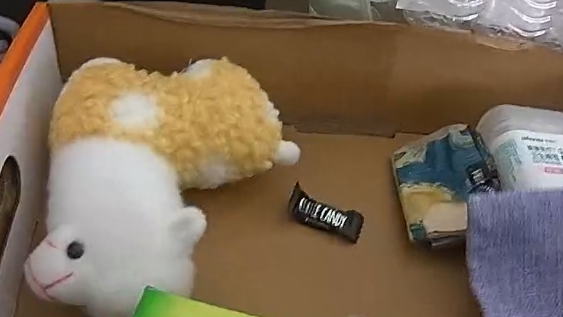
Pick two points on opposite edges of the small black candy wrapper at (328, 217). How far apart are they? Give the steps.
Actual size ≈ 3.8 cm
Edge pixels: (288, 199), (361, 232)
Apparent size = √((361 − 288)² + (232 − 199)²) = 80 px
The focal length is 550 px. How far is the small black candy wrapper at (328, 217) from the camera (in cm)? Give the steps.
Depth = focal length × actual size ÷ apparent size = 550 × 3.8 ÷ 80 = 26.1 cm
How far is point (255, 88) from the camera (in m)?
0.242
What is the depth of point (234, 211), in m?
0.256
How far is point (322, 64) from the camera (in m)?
0.265
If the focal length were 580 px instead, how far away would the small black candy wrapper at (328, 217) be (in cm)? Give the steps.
Depth = focal length × actual size ÷ apparent size = 580 × 3.8 ÷ 80 = 27.6 cm
